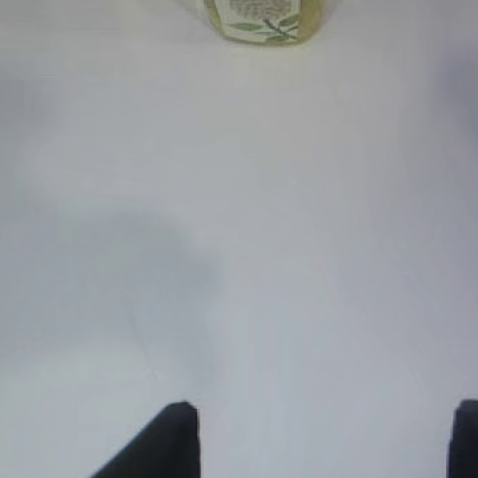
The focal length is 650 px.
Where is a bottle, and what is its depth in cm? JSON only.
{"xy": [264, 9], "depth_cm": 29.4}
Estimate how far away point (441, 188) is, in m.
0.342
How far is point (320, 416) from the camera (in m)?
0.337
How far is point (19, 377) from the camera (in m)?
0.333
